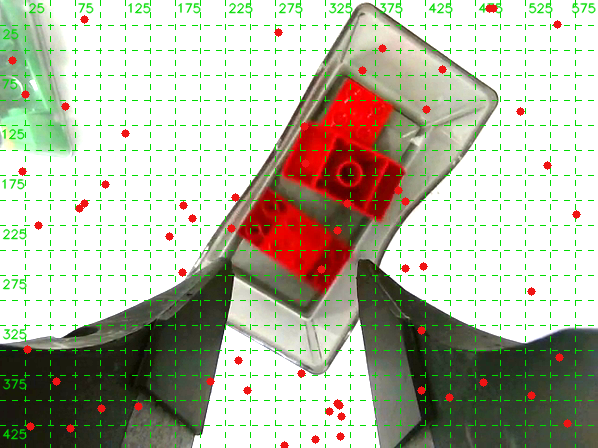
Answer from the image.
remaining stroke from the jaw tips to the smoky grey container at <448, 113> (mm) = 99
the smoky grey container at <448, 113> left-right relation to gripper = right
